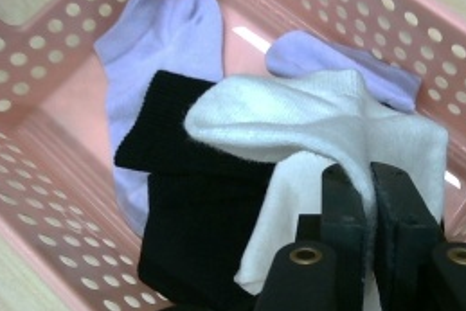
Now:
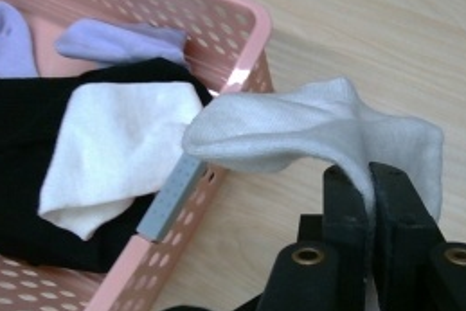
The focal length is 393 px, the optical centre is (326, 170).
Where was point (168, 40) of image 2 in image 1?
[400, 85]
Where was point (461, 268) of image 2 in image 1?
on the gripper
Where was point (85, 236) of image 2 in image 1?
hidden
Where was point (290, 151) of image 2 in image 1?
moved
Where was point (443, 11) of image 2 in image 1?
out of view
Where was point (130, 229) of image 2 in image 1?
hidden
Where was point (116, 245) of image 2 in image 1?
out of view
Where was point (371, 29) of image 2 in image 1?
out of view
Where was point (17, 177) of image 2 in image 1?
[205, 216]
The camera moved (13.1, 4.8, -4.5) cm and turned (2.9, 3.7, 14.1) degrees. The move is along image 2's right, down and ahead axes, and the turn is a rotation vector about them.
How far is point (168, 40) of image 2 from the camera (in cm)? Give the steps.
Same point in image 1: (400, 85)
Lens distortion: small
Without the rotation = (400, 85) rotated by (-2.9, -3.7, -14.1) degrees = (354, 94)
Disparity in x = 354 - 168 = 186 px
Pixels from centre = 354 - 326 = 28 px
Depth = (focal length × move right - pixels from centre × move ahead) / disparity = (393 × 13.1 - 28 × (-4.5)) / 186 = (5148.3 - (-126)) / 186 = 5274.3 / 186 = 28.4 cm
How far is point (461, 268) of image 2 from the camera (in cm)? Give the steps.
Same point in image 1: it moves with the camera, so can't triangulate
Depth by eye ≈ 6.8 cm
